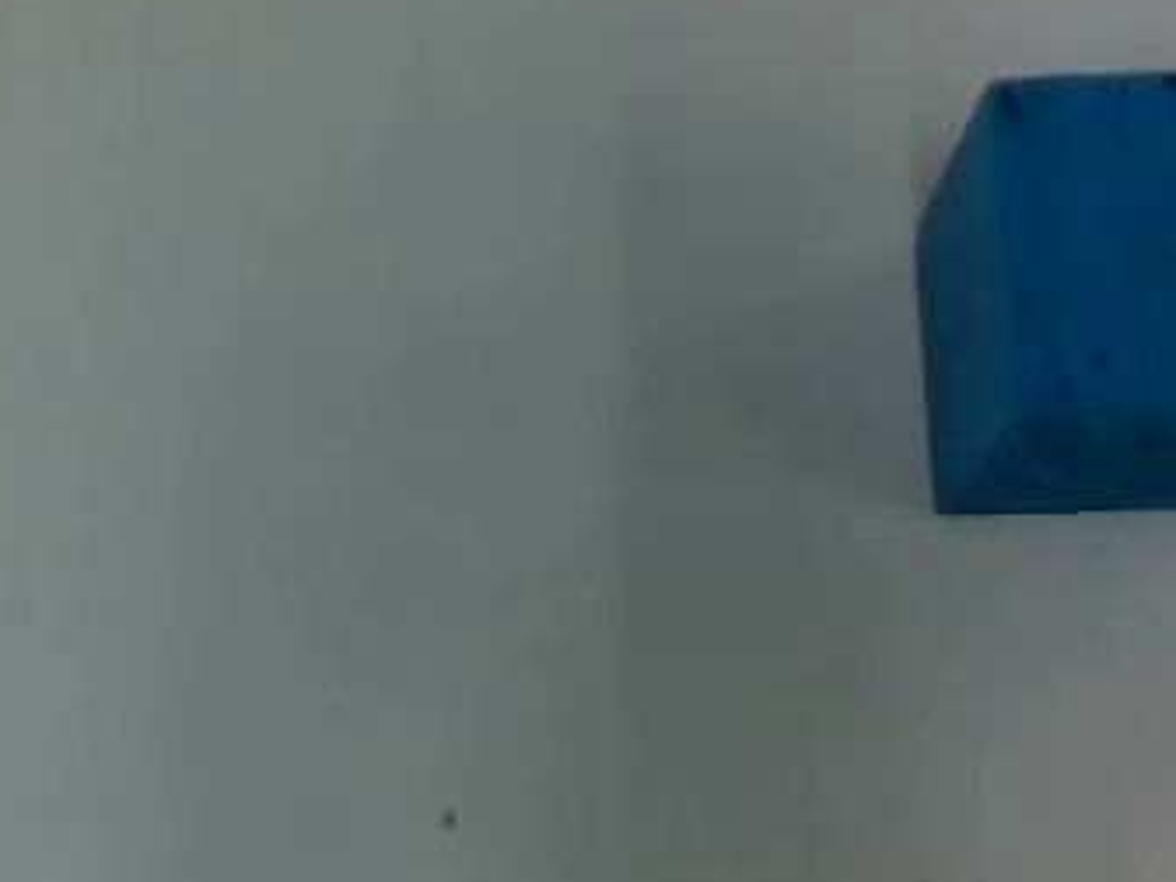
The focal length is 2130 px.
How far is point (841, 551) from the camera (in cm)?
33.8
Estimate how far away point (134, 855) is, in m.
0.335
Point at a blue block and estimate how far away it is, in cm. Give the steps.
Location: (1149, 288)
Opposite edges: (1139, 71), (1159, 508)
Size in pixels = √((1159 - 1139)² + (508 - 71)²) = 437 px
True size ≈ 6.5 cm
Depth = focal length × true size / size in pixels = 2130 × 6.5 / 437 = 31.7 cm
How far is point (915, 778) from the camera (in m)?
0.330
